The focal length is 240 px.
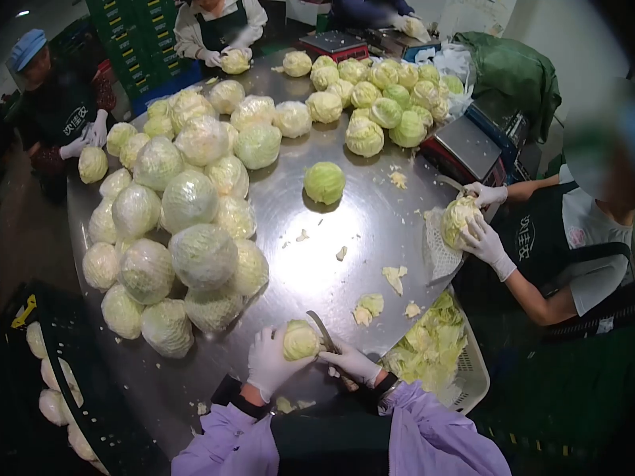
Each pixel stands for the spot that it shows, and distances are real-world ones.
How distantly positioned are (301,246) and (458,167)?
1.918ft

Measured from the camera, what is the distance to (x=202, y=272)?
15.09 inches

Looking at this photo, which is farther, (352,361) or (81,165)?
(81,165)

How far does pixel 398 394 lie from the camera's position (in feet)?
1.22

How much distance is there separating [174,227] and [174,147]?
0.20m

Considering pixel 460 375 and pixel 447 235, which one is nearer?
pixel 447 235

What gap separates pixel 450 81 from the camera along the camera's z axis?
90.0cm

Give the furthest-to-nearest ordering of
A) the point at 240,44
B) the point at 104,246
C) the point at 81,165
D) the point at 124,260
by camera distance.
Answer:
the point at 240,44 > the point at 81,165 > the point at 104,246 > the point at 124,260

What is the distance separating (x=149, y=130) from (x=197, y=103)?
26.1cm

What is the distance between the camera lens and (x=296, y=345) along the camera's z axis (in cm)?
44.1

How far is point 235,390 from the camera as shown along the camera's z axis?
1.210 ft

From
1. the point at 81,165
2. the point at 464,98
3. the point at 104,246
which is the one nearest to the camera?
the point at 104,246

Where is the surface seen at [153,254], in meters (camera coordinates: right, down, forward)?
(-0.328, 0.034, 0.411)

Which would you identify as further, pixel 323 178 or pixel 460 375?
pixel 460 375

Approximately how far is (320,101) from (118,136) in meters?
0.72

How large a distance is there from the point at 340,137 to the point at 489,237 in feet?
1.87

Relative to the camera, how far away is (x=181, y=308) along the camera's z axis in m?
0.45

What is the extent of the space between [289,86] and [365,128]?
524mm

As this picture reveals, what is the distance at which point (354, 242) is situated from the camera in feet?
2.11

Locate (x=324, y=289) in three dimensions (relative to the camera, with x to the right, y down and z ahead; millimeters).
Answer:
(18, 125, 591)

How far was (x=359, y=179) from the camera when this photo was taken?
716 millimetres

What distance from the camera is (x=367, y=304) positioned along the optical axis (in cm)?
57.0

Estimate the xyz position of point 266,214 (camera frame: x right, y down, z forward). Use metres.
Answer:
(-0.140, -0.064, 0.659)
